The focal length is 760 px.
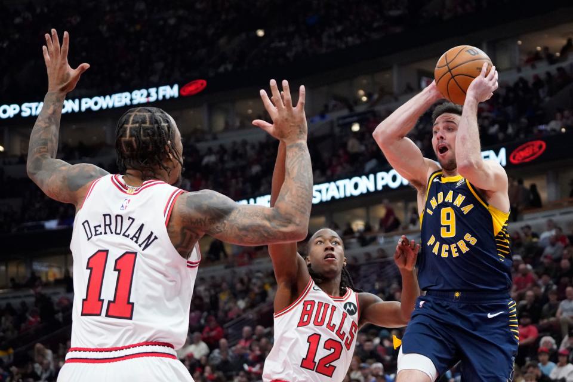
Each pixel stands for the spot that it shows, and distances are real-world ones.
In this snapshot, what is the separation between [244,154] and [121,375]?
1099 inches

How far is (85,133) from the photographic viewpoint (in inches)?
1506

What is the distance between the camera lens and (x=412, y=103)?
18.1ft

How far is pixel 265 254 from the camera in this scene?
25.7m

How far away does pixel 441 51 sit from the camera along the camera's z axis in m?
29.0

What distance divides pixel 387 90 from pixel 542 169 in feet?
28.5

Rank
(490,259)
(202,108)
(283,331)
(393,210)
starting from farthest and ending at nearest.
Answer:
(202,108) → (393,210) → (283,331) → (490,259)

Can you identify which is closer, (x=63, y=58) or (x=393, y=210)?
(x=63, y=58)

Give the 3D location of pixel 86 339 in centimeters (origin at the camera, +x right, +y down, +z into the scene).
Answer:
(-88, 66, 334)

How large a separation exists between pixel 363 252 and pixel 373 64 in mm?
11509

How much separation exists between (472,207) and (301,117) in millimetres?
2013

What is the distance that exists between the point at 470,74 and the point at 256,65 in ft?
89.8

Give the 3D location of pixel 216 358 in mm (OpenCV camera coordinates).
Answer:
(-1521, 3662, 16531)

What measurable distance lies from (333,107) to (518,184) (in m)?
11.9

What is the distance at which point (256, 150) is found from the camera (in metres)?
30.8

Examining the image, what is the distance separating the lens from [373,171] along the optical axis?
2394cm

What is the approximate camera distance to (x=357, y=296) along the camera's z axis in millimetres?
6402

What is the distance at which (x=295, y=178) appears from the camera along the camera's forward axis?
134 inches

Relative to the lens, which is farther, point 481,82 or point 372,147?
point 372,147

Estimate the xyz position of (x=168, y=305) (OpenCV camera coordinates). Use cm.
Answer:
(-53, 52, 339)

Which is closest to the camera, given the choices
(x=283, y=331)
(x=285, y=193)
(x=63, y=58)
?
(x=285, y=193)

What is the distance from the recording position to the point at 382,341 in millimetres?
14375

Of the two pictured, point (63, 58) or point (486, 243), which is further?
point (486, 243)
